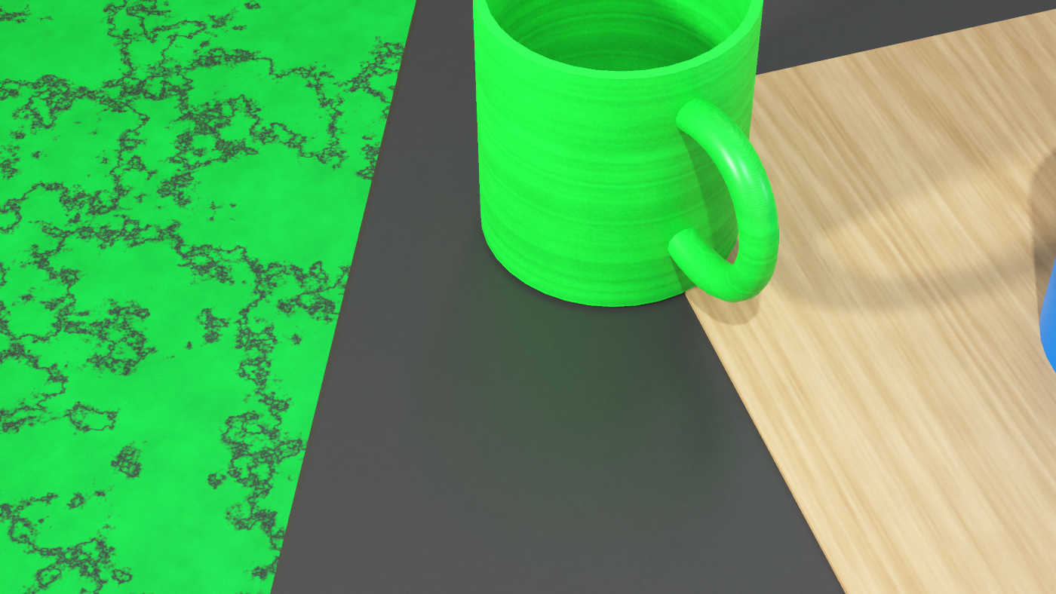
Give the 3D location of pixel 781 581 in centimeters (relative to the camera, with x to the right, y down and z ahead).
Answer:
(6.1, 6.8, 44.7)

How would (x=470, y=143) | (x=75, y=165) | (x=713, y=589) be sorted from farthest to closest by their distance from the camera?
(x=75, y=165)
(x=470, y=143)
(x=713, y=589)

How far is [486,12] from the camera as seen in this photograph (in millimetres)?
469

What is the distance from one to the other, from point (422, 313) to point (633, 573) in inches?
4.03

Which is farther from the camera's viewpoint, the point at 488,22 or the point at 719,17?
the point at 719,17

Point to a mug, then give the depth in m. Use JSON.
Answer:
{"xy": [623, 148], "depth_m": 0.466}

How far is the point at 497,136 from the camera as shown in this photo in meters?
0.486

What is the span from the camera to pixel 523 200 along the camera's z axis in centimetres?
49.2

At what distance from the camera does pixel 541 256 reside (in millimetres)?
502

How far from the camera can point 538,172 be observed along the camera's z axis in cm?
48.1

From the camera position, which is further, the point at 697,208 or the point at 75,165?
the point at 75,165

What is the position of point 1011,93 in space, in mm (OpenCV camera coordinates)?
(148, -62, 569)

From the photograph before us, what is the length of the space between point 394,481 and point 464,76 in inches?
6.31

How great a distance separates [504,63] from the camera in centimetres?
46.4

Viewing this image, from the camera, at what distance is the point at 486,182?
1.665 ft

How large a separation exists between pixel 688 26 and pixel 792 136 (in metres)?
0.058

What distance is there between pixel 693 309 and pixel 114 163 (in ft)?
4.963

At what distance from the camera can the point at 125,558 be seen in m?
1.587
